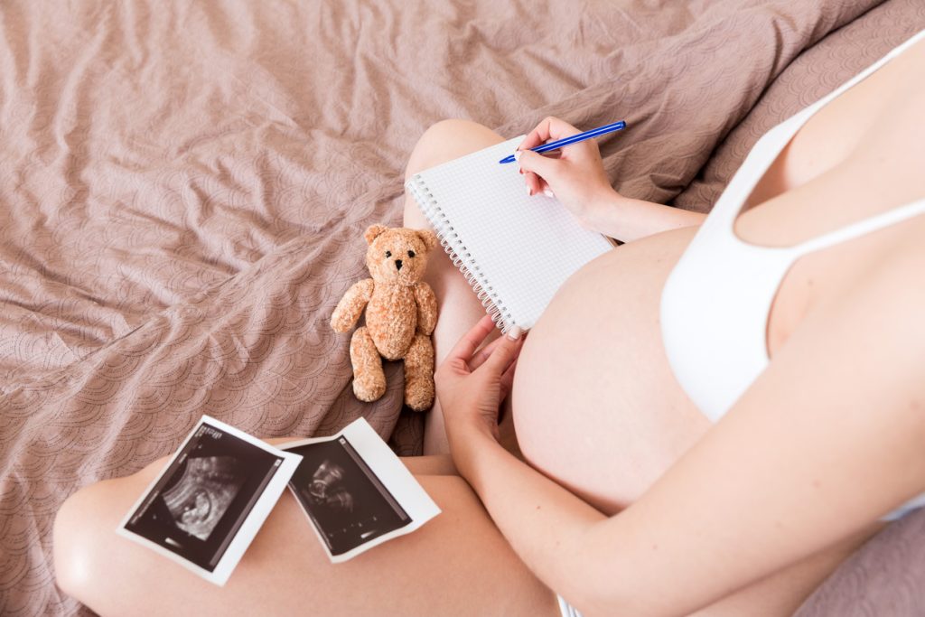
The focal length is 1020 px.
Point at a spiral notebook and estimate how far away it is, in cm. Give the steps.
Location: (503, 232)
Edge pixels: (438, 165), (556, 287)
Apparent span = sqrt((556 - 438)^2 + (287 - 165)^2) = 170 px
Actual span ≈ 18.2 cm
Distance from the camera = focal length * actual span / apparent span = 1020 * 18.2 / 170 = 109.2 cm
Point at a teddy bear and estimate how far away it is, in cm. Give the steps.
Location: (392, 315)
Edge pixels: (394, 229), (406, 402)
Apparent span = sqrt((406 - 394)^2 + (402 - 229)^2) = 173 px
Actual span ≈ 18.3 cm
Distance from the camera = focal length * actual span / apparent span = 1020 * 18.3 / 173 = 107.9 cm
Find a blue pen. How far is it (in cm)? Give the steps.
Location: (573, 139)
Edge pixels: (499, 162), (625, 123)
Apparent span = sqrt((625 - 499)^2 + (162 - 123)^2) = 132 px
Actual span ≈ 14.2 cm
Distance from the camera = focal length * actual span / apparent span = 1020 * 14.2 / 132 = 109.7 cm
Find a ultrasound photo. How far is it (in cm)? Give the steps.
Location: (209, 496)
Edge pixels: (155, 546), (265, 444)
Apparent span = sqrt((265 - 155)^2 + (546 - 444)^2) = 150 px
Actual span ≈ 12.5 cm
Distance from the camera = focal length * actual span / apparent span = 1020 * 12.5 / 150 = 85.0 cm
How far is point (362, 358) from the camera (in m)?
1.068
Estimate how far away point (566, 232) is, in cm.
110.9
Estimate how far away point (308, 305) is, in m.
1.112
